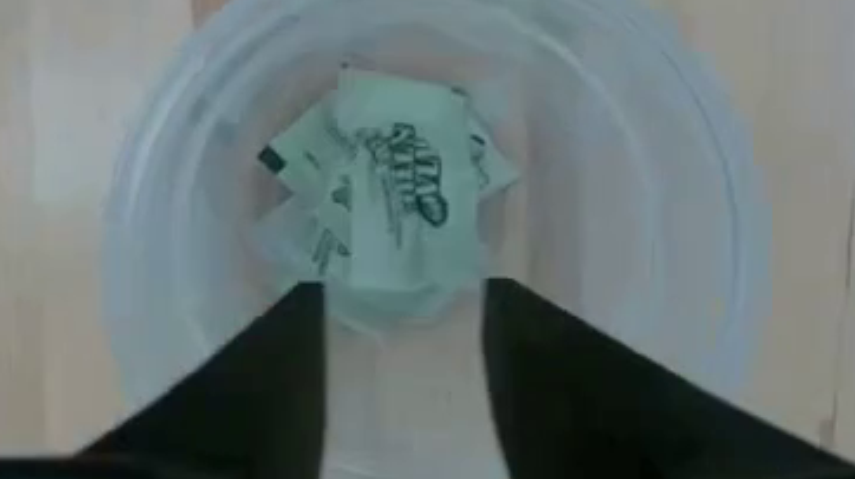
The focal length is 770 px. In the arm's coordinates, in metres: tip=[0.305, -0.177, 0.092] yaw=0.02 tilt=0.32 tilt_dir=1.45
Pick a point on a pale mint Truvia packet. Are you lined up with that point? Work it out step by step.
Pale mint Truvia packet: at (388, 161)
Where the gripper would land: (375, 259)
Error right in the picture ≈ 0.002 m
Error up in the picture ≈ 0.022 m
Picture right, in the arm's axes = (cos(yaw), sin(yaw)) = (cos(0.02), sin(0.02)) = (1.000, 0.020)
Picture up, in the arm's axes = (-sin(yaw), cos(yaw)) = (-0.020, 1.000)
Move = error right × picture right + error up × picture up = 0.002 × (1.000, 0.020) + 0.022 × (-0.020, 1.000) = (0.002, 0.022) m
Goal = tip + move = (0.305, -0.177) + (0.002, 0.022) = (0.307, -0.155) m
Length of the move = √(0.002² + 0.022²) = 0.022 m
Lined up (within 0.02 m)? 0.022 ≥ 0.02, so no
